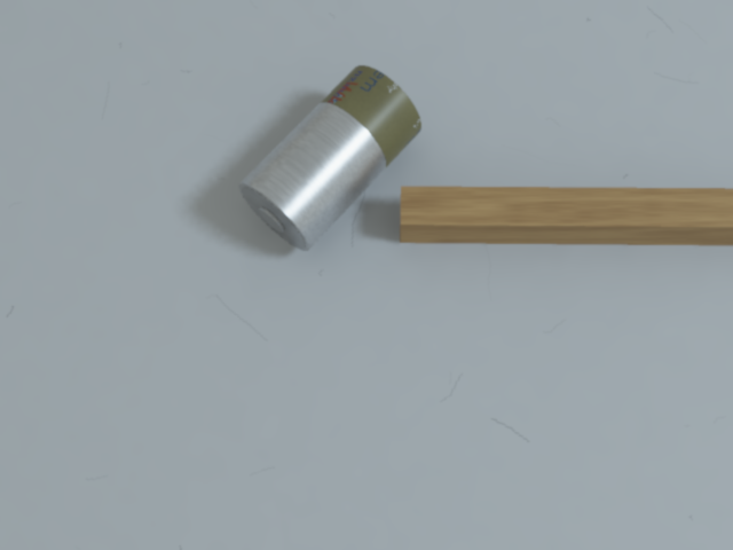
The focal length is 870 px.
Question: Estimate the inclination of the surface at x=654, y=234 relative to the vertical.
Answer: about 0 degrees

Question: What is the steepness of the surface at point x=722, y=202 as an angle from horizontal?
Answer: about 0 degrees

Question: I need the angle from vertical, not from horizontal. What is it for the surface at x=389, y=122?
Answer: about 48 degrees

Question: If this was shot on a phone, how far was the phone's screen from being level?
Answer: about 20 degrees

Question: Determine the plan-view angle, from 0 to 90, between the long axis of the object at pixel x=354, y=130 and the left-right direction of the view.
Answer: about 49 degrees

